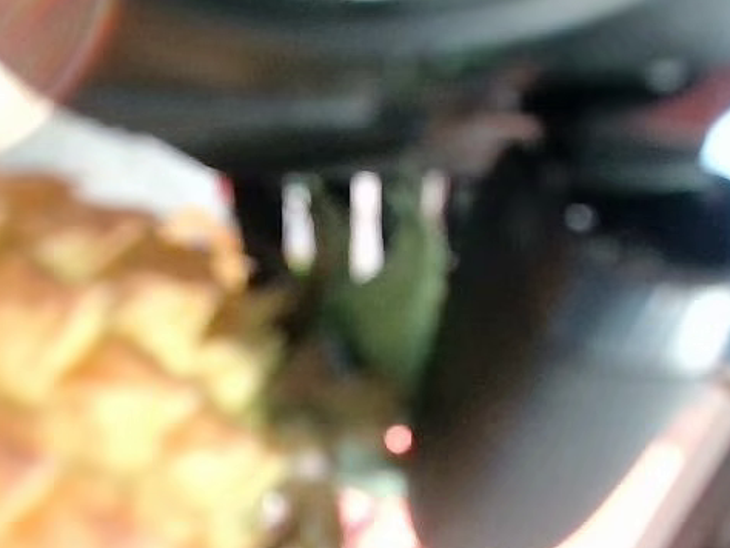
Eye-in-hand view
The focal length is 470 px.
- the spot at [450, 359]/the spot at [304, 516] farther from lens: The spot at [304, 516].
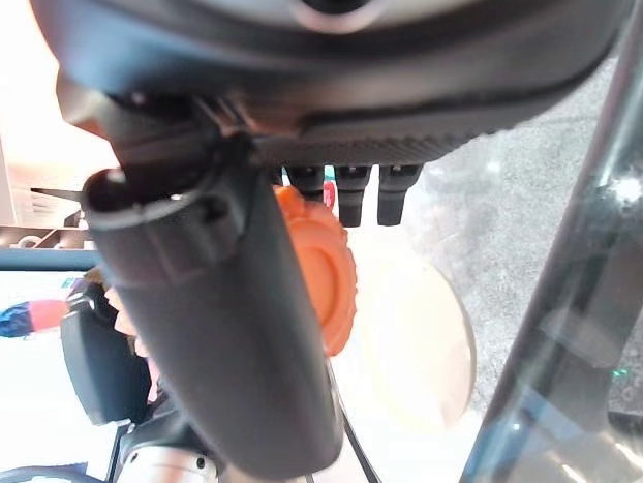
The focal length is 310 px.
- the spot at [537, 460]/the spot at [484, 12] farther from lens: The spot at [537, 460].
